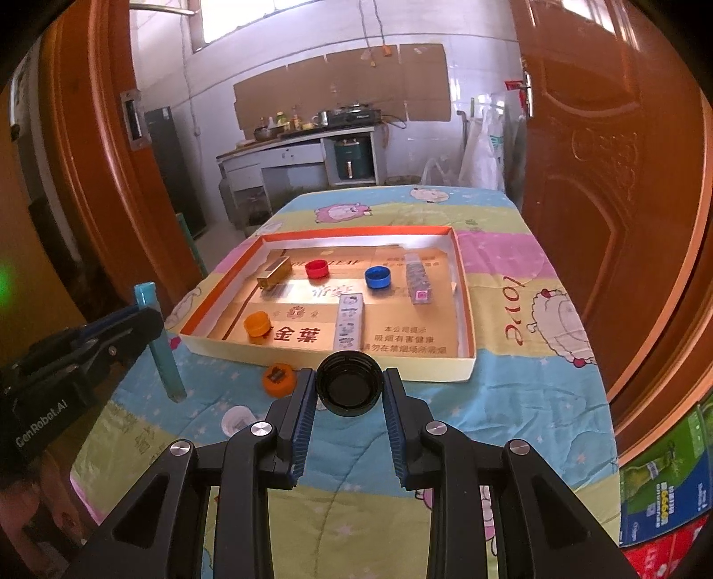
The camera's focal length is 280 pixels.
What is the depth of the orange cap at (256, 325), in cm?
31.0
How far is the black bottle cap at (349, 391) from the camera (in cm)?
13.0
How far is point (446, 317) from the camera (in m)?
0.267
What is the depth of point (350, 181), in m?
1.752
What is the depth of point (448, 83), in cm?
144.3
